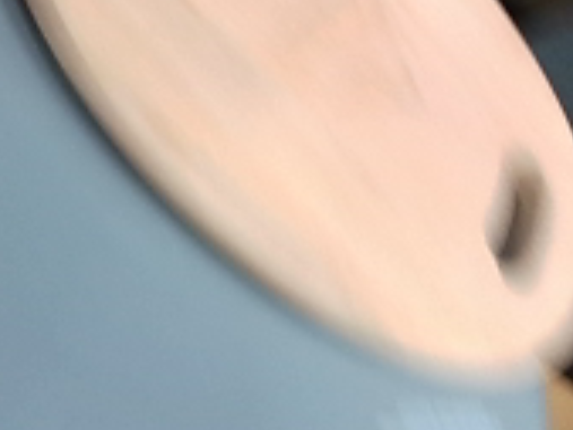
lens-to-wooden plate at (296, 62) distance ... 24.7 centimeters
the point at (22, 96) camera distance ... 20.8 centimeters
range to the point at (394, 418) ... 26.5 centimeters
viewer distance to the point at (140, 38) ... 21.7 centimeters
